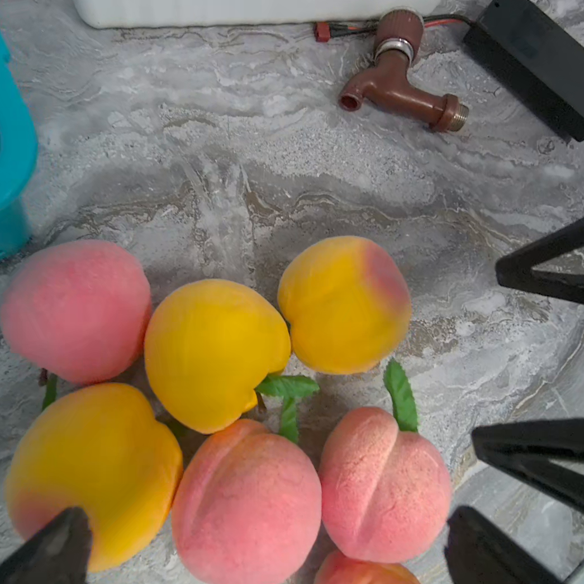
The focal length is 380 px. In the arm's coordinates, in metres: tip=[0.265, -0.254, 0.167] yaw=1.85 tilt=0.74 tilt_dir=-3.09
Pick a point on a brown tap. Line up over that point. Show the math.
Brown tap: pixel (381, 85)
Spot straight below the gripper: (233, 477)
Error right in the picture ≈ 0.117 m
Error up in the picture ≈ 0.268 m
Picture right, in the arm's axes = (cos(yaw), sin(yaw)) = (cos(1.85), sin(1.85)) = (-0.276, 0.961)
Picture up, in the arm's axes = (-sin(yaw), cos(yaw)) = (-0.961, -0.276)
Move = error right × picture right + error up × picture up = 0.117 × (-0.276, 0.961) + 0.268 × (-0.961, -0.276) = (-0.290, 0.038) m
Target = tip + move = (0.265, -0.254) + (-0.290, 0.038) = (-0.025, -0.216) m
Length of the move = √((-0.290)² + 0.038²) = 0.292 m
Already lined up (within 0.02 m)? 0.292 ≥ 0.02, so no
